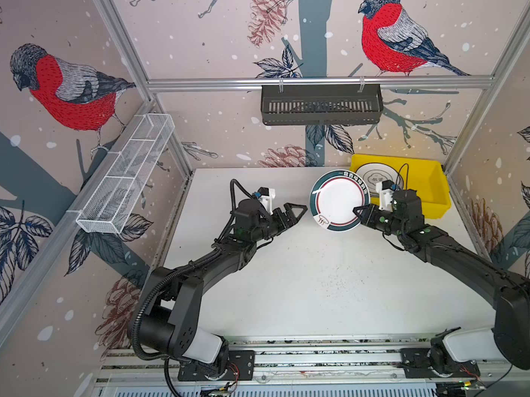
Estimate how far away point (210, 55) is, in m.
0.922
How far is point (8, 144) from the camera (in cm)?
53.8
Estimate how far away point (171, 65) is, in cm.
92.5
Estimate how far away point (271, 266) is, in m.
0.940
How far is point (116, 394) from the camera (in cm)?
70.9
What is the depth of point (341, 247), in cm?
98.7
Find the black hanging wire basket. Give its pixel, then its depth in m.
(291, 105), 1.104 m
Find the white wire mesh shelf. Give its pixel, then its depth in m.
(107, 210), 0.712 m
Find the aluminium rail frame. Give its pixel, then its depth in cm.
(353, 360), 76.4 cm
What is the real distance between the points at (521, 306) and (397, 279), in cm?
50.3
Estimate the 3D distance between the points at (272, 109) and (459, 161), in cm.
86.0
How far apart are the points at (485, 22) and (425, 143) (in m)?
0.473
